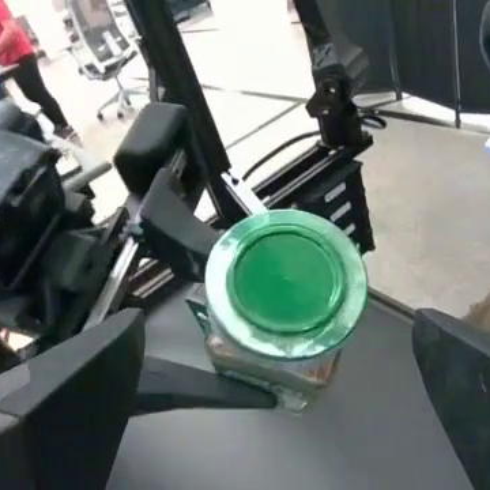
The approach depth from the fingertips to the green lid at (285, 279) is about 0.012 m.
